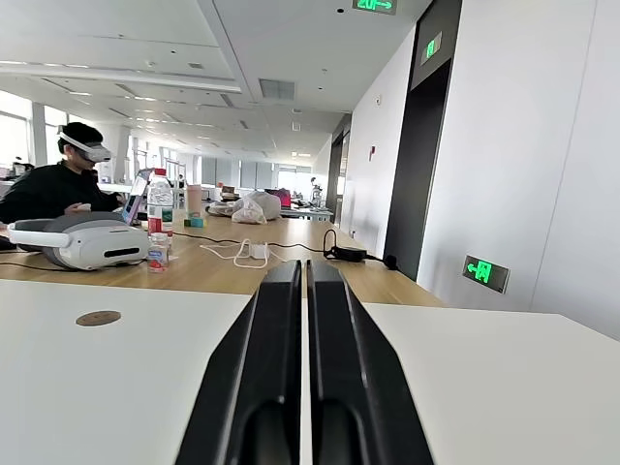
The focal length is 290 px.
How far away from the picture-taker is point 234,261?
748 mm

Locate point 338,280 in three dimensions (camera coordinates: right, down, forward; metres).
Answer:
(0.008, 0.008, 0.077)

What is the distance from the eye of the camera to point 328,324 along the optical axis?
6.5 cm

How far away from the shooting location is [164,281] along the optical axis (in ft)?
1.852

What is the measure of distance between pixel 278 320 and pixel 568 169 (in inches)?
59.17

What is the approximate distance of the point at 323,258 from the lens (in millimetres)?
861

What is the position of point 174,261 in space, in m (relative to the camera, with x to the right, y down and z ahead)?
(-0.323, 0.026, 0.707)

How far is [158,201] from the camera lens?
0.778 m

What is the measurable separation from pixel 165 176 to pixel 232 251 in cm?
26.8

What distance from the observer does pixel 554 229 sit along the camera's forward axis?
3.836ft

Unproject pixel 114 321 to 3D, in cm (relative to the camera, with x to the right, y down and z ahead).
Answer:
(-26.1, 9.5, 39.4)

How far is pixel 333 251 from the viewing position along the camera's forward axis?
886 mm

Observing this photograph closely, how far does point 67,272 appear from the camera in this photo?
0.562 meters

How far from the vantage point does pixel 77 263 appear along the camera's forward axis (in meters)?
0.559
